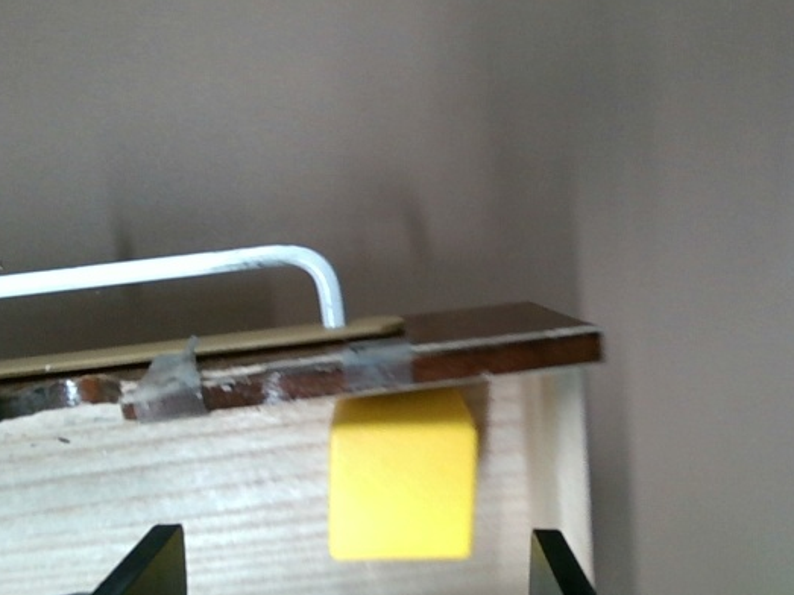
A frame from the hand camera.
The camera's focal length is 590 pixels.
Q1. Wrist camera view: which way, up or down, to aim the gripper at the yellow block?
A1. up

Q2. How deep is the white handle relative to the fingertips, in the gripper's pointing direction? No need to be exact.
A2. 4cm

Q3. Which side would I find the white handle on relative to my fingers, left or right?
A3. left

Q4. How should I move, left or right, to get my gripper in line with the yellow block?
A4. right

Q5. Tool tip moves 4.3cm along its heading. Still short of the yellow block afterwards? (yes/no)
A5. no

